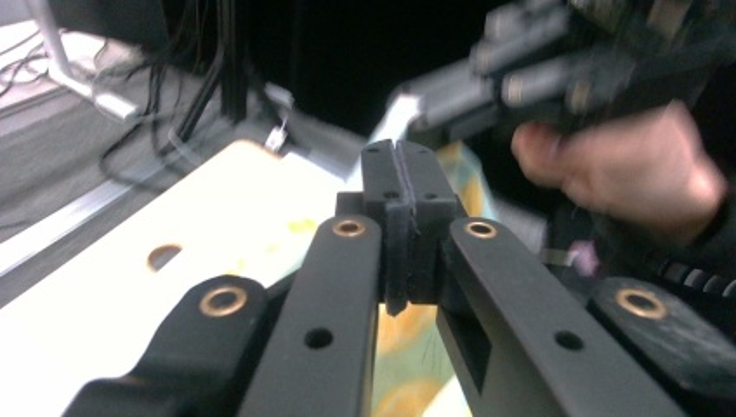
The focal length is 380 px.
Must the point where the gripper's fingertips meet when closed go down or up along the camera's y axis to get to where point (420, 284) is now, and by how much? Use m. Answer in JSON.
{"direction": "down", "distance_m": 0.023}

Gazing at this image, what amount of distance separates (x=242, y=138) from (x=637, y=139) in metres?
1.631

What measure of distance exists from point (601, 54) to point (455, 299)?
12.3 cm

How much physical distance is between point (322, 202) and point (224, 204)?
0.478 feet

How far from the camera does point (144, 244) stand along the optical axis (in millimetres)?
487

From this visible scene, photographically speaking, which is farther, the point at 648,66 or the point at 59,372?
the point at 59,372

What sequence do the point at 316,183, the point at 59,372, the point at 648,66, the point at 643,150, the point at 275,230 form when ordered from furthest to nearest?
1. the point at 316,183
2. the point at 275,230
3. the point at 59,372
4. the point at 643,150
5. the point at 648,66

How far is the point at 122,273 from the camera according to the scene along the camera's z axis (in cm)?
45.2

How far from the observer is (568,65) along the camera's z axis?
14.6cm

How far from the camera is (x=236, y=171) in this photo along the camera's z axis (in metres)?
0.619

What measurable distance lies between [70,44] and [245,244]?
194.5 centimetres

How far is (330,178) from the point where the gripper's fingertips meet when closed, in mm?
545

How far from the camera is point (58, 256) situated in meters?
1.076

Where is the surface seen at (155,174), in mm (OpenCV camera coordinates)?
(-781, -125, 1377)

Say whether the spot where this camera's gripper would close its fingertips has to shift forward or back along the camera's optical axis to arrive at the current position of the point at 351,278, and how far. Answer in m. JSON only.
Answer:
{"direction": "back", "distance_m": 0.041}

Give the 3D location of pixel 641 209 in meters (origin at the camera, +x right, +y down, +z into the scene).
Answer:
(0.152, 0.000, 0.207)

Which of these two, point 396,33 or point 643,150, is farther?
point 396,33

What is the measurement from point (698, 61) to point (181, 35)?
6.325 ft

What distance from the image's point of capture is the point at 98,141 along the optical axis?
1411 mm

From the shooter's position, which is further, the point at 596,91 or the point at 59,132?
the point at 59,132

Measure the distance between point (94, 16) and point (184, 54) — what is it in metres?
0.347

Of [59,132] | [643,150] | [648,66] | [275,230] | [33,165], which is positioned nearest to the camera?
[648,66]

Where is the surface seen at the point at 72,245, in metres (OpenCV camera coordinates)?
(-0.877, 0.110, 1.107)

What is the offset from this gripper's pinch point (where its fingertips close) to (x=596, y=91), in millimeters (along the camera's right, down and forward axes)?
(79, -39, 30)

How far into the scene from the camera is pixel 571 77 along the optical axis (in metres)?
0.143

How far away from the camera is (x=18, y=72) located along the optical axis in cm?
155.2

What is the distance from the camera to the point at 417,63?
1.375 meters
